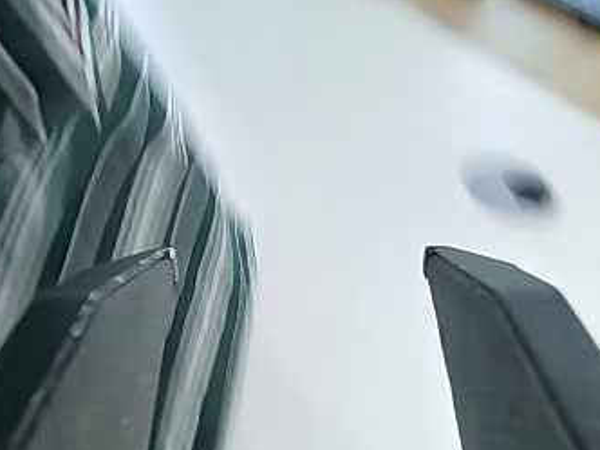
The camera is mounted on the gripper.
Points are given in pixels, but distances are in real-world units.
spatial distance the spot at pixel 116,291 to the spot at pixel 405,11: 518 mm
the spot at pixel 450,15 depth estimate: 541 mm
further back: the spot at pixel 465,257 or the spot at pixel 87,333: the spot at pixel 465,257
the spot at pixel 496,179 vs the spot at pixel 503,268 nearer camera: the spot at pixel 503,268
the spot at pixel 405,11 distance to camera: 532 mm
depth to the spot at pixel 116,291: 75 mm
